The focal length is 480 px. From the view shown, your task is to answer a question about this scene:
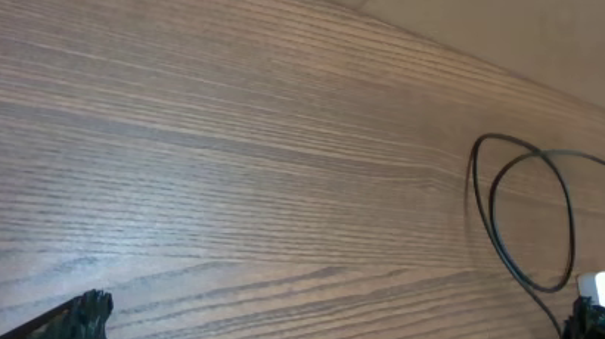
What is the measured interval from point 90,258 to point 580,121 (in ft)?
2.157

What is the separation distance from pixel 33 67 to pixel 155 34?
8.6cm

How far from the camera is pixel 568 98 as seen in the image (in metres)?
0.664

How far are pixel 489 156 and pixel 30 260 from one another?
1.475ft

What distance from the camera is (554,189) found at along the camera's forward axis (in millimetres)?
587

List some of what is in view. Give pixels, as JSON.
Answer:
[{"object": "socket", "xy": [599, 288]}]

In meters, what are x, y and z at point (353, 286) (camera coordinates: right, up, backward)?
(0.043, -0.098, -0.401)

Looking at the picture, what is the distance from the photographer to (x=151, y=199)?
337 mm

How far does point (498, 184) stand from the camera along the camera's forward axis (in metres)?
0.532

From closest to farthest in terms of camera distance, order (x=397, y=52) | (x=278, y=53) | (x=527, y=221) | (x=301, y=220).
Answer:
1. (x=301, y=220)
2. (x=278, y=53)
3. (x=397, y=52)
4. (x=527, y=221)

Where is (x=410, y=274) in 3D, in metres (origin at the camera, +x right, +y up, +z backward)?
(0.100, -0.097, -0.435)

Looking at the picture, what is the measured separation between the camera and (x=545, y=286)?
53.1cm

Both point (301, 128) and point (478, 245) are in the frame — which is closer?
point (301, 128)

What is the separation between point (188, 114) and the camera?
36.6 cm

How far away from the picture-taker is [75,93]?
329mm

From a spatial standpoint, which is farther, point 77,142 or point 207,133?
point 207,133

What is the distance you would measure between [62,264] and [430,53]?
0.409 m

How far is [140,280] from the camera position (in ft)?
1.056
